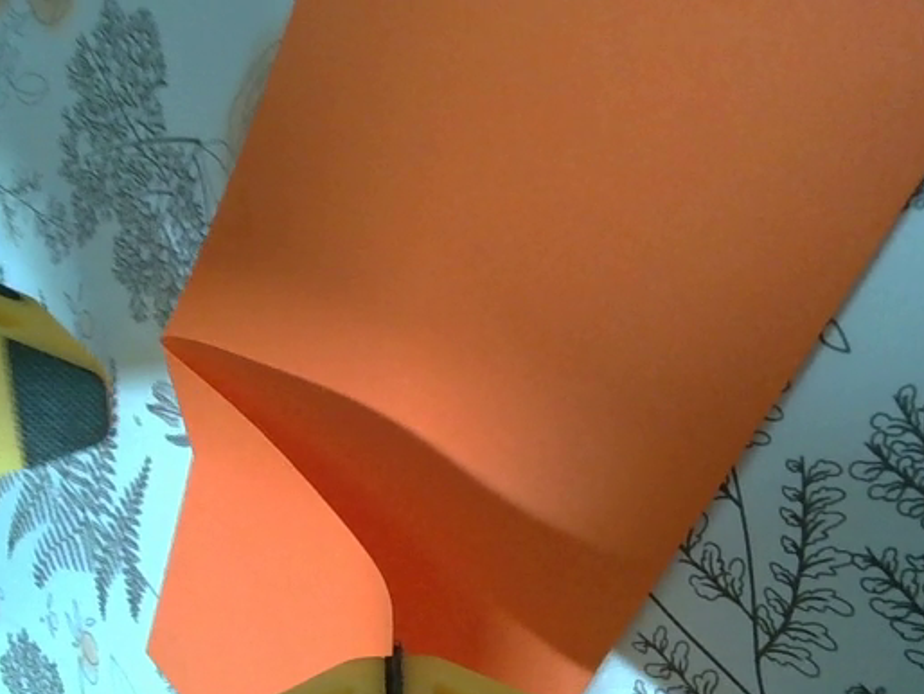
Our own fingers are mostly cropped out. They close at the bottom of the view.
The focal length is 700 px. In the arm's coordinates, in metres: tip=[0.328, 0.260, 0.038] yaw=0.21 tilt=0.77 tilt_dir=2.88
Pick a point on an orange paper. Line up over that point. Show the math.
Orange paper: pixel (533, 245)
Spot straight below the gripper: (489, 635)
Error right in the picture: about 0.008 m
Error up in the picture: about 0.060 m
Picture right, in the arm's axes = (cos(yaw), sin(yaw)) = (cos(0.21), sin(0.21)) = (0.978, 0.208)
Picture up, in the arm's axes = (-sin(yaw), cos(yaw)) = (-0.208, 0.978)
Move = error right * picture right + error up * picture up = 0.008 * (0.978, 0.208) + 0.060 * (-0.208, 0.978) = (-0.005, 0.060) m
Goal = tip + move = (0.328, 0.260) + (-0.005, 0.060) = (0.323, 0.320) m
Distance to move = sqrt((-0.005)^2 + 0.060^2) = 0.060 m
Lined up before the move (within 0.02 m)? 0.060 >= 0.02, so no
